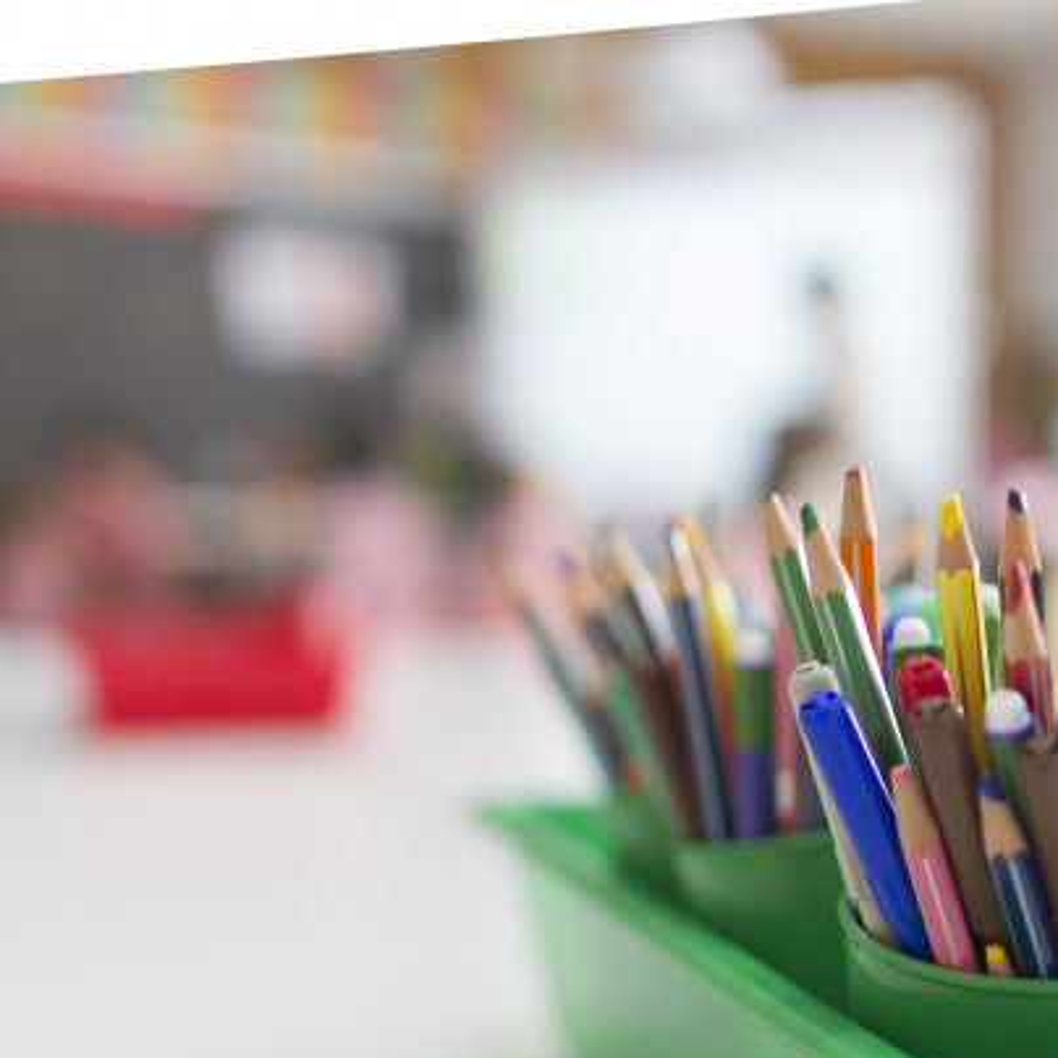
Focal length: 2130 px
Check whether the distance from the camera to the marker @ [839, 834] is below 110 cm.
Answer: yes
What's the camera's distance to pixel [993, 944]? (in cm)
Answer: roughly 46.0 cm
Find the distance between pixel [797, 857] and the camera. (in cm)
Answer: roughly 54.6 cm
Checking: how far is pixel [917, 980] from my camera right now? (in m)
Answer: roughly 0.461 m
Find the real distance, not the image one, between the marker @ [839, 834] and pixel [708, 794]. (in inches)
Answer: roughly 4.3 in
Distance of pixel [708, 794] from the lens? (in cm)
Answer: roughly 57.2 cm
